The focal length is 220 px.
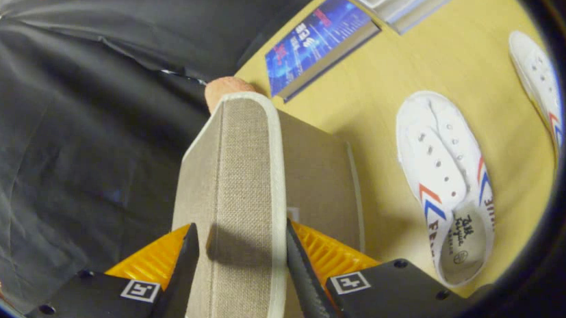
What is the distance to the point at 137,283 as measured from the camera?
2.39 inches

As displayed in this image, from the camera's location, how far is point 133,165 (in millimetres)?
601

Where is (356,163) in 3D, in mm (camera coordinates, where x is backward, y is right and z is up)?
(-312, 106, -9)

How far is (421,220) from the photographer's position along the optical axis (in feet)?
0.72

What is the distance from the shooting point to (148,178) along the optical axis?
0.62 metres

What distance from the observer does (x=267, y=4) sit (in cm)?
56.8

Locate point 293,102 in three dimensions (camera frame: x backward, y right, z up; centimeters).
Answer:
(-45.3, 2.4, 13.4)

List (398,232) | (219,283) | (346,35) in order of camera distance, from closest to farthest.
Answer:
(219,283)
(398,232)
(346,35)

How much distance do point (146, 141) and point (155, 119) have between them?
116 millimetres

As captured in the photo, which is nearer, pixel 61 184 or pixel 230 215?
pixel 230 215

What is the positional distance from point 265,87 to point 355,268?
0.55 m

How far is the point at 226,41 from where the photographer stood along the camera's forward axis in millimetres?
690

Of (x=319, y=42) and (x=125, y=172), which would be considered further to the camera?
(x=125, y=172)

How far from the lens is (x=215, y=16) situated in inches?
23.15

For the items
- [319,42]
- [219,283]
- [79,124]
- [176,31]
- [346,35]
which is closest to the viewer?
[219,283]

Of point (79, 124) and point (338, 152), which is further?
point (79, 124)

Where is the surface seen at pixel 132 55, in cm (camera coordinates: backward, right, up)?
(-65.4, -58.7, 47.6)

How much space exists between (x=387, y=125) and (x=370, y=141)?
3.6 cm

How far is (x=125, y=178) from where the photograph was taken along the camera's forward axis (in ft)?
1.87

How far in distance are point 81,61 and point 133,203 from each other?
2.169ft

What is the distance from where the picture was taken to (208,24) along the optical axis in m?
0.62

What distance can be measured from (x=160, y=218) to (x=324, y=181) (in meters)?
0.60

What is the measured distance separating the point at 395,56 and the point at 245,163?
0.30 m
